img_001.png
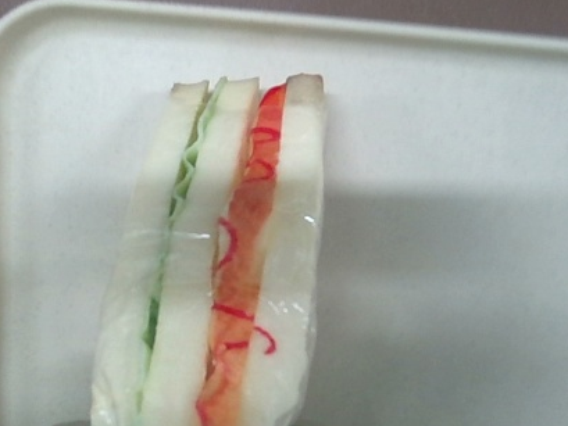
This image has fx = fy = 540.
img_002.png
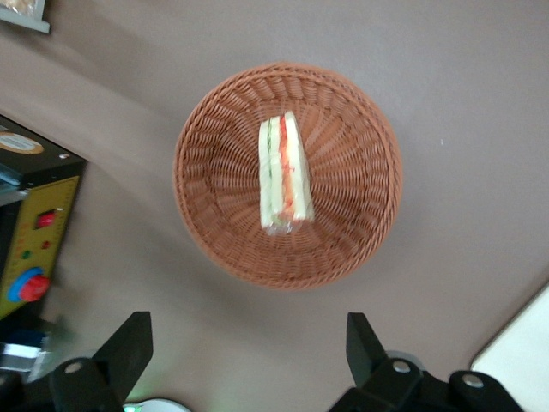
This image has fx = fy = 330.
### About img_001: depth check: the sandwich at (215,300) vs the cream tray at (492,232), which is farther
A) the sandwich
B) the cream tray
B

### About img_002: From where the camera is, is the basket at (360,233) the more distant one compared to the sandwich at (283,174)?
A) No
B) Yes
B

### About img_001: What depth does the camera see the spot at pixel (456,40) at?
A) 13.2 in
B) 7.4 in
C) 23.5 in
B

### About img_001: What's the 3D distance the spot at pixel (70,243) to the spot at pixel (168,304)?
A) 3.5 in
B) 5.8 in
A

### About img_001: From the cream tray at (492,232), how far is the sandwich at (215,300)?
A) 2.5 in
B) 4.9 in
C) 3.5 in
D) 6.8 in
B

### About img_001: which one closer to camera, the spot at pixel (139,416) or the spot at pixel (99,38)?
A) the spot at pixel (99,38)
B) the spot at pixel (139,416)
B

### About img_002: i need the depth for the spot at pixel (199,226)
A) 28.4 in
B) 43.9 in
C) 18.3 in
C

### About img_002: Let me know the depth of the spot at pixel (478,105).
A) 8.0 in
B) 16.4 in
B

